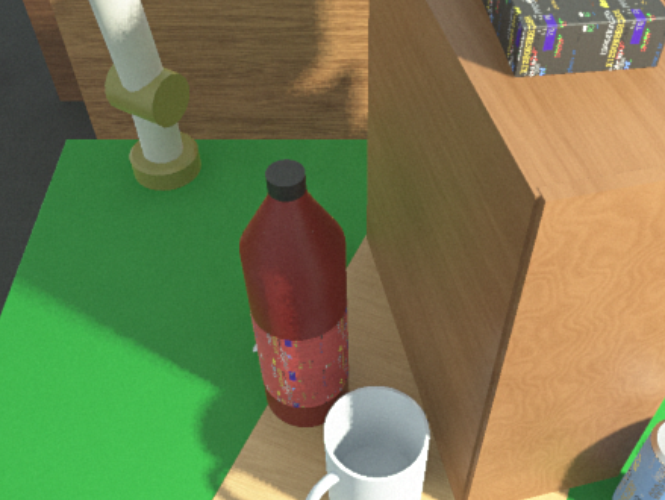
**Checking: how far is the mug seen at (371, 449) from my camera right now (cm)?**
It's about 74.9 centimeters away.

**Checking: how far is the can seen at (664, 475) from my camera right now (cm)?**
It's about 60.2 centimeters away.

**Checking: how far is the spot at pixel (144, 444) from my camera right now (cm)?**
It's about 76.7 centimeters away.

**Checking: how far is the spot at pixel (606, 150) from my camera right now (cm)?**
It's about 42.1 centimeters away.

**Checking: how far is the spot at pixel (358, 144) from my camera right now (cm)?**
It's about 106.5 centimeters away.

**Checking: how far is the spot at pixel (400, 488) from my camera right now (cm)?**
It's about 63.4 centimeters away.

